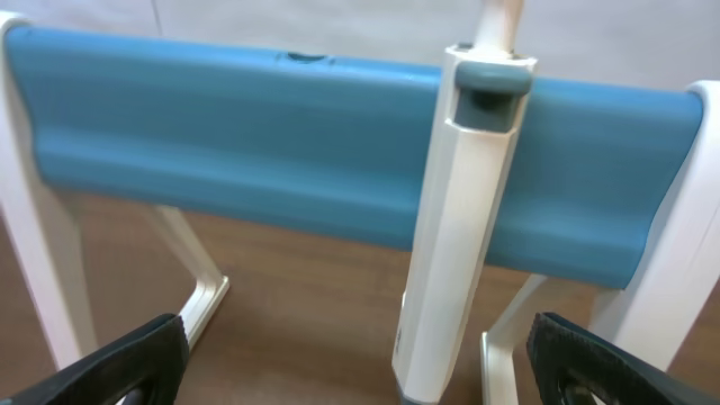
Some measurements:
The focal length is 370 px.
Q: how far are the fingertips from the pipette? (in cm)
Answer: The gap from the gripper tips to the pipette is around 4.6 cm.
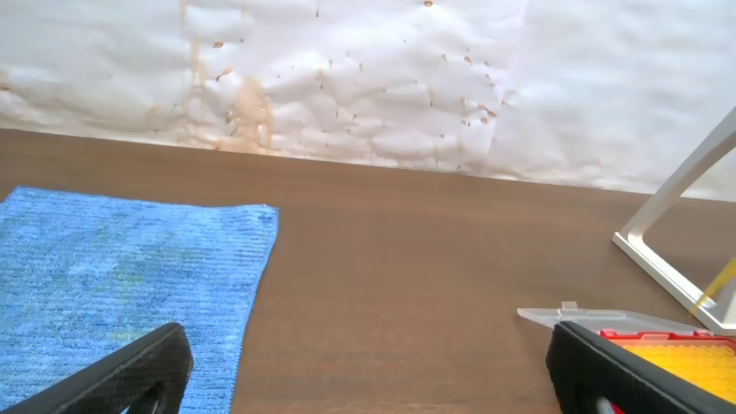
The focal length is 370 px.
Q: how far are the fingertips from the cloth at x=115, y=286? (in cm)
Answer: The gap from the gripper tips to the cloth at x=115, y=286 is around 30.8 cm.
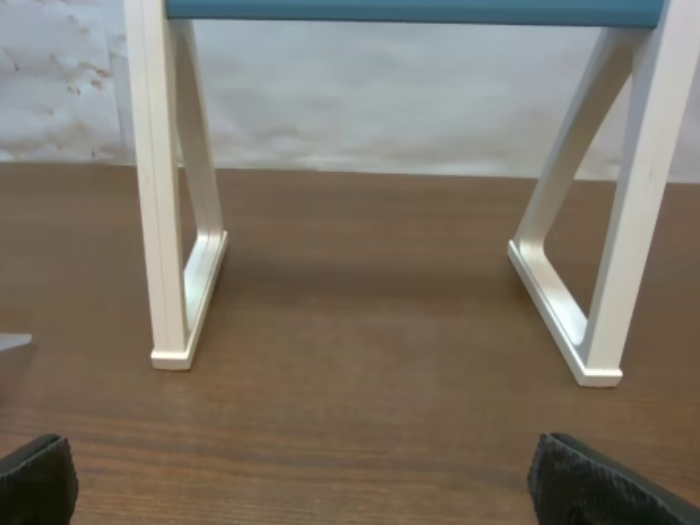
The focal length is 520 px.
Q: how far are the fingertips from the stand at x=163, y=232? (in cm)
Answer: The gap from the gripper tips to the stand at x=163, y=232 is around 23.8 cm.
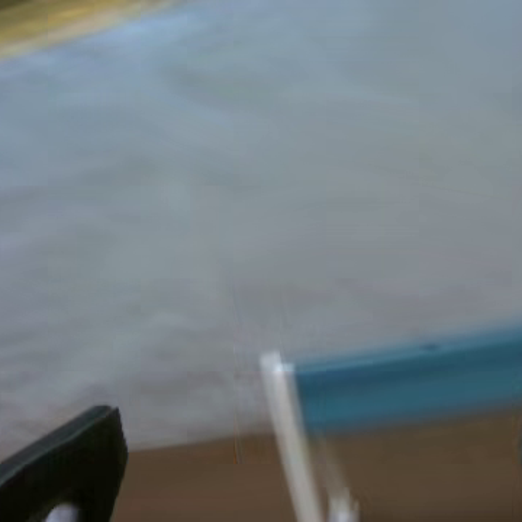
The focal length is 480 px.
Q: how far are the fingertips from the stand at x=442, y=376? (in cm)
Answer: The gap from the gripper tips to the stand at x=442, y=376 is around 35.6 cm.
